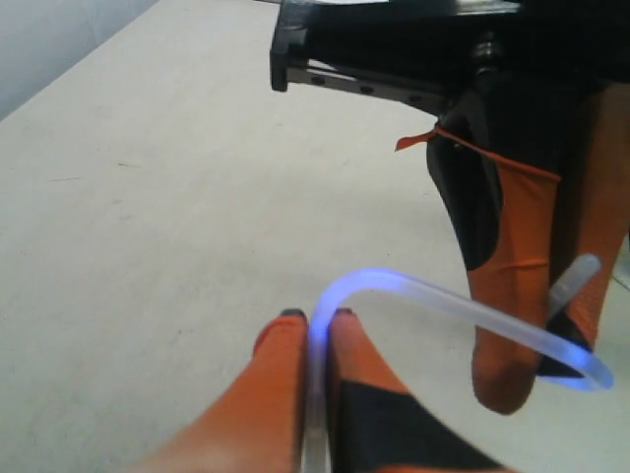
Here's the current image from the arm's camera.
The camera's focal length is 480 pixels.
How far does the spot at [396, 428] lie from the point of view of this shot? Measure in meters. 0.07 meters.
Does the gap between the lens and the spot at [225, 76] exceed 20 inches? Yes.
